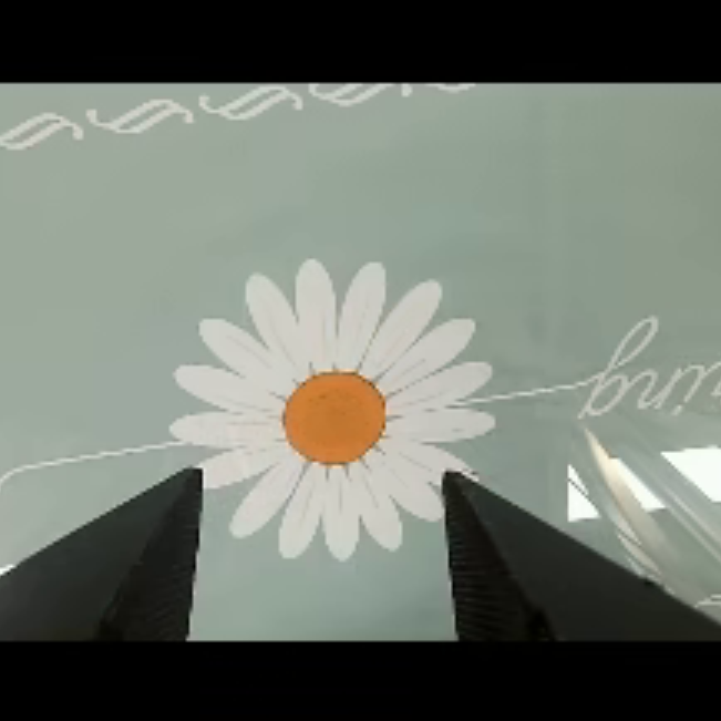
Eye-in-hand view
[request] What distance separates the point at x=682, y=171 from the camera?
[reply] 28.1 centimeters
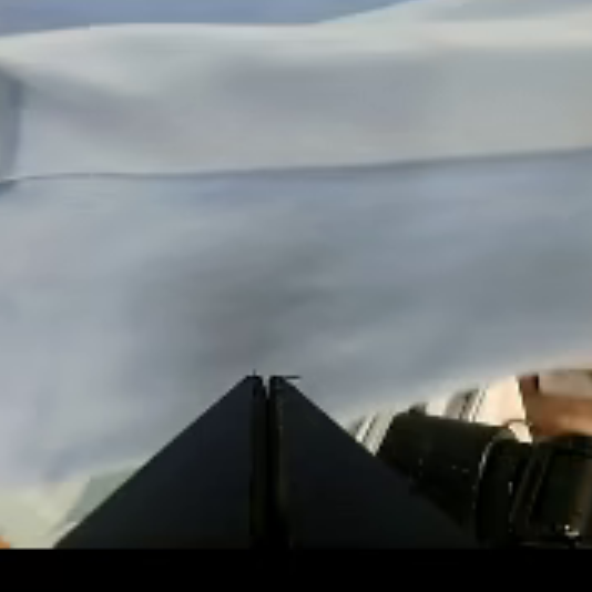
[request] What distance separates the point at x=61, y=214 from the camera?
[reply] 28.8 centimeters
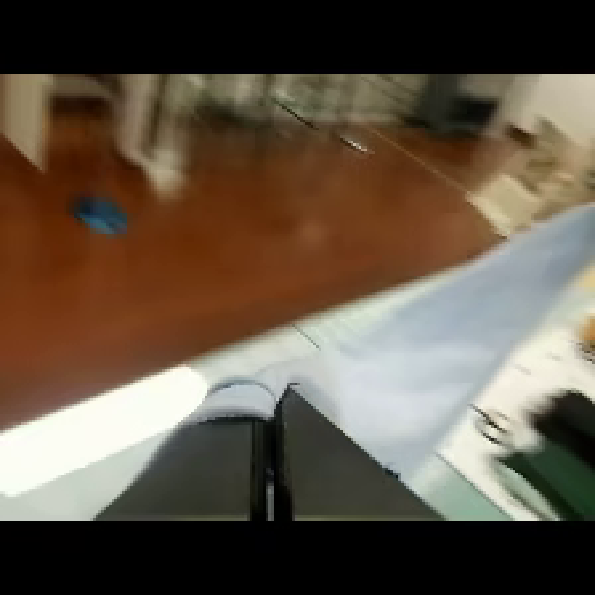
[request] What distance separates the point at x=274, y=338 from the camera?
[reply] 114.4 centimeters
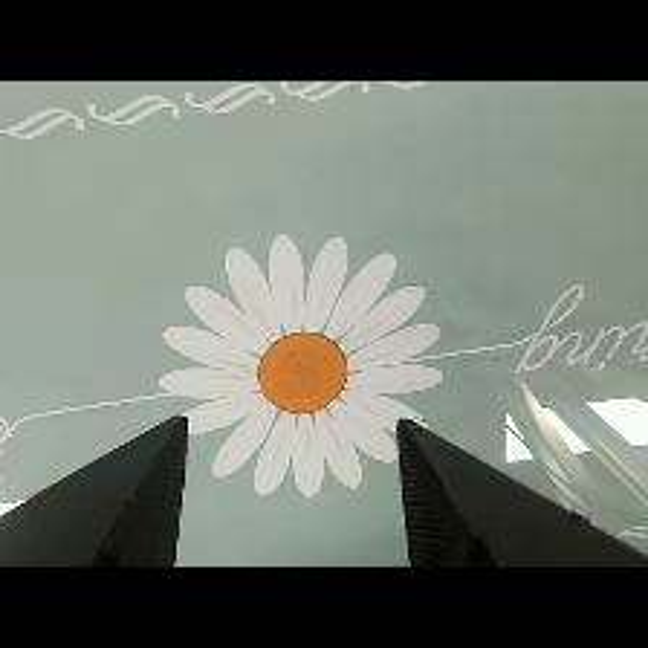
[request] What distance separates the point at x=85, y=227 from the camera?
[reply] 26.5 centimeters
